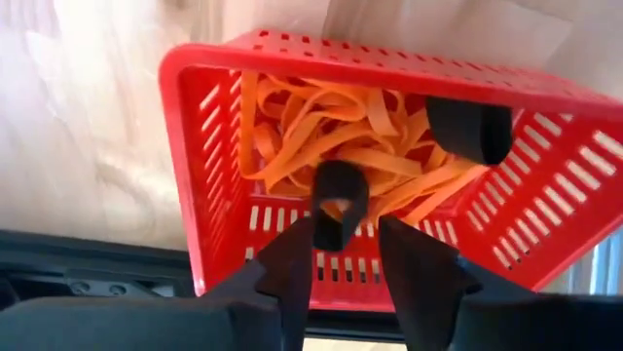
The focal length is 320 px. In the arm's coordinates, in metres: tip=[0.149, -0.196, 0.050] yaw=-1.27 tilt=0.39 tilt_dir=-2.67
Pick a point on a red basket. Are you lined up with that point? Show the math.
Red basket: at (545, 211)
Spot straight below the gripper: (336, 193)
Offset right in the picture ~ 0.091 m
Offset up in the picture ~ -0.014 m
Picture right, in the arm's axes = (cos(yaw), sin(yaw)) = (cos(-1.27), sin(-1.27)) = (0.296, -0.955)
Picture up, in the arm's axes = (-sin(yaw), cos(yaw)) = (0.955, 0.296)
Move = offset right * picture right + offset up * picture up = 0.091 * (0.296, -0.955) + (-0.014) * (0.955, 0.296) = (0.014, -0.091) m
Goal = tip + move = (0.149, -0.196) + (0.014, -0.091) = (0.163, -0.287) m
Length of the move = sqrt(0.014**2 + (-0.091)**2) = 0.092 m
Lined up (within 0.02 m)? 0.092 >= 0.02, so no
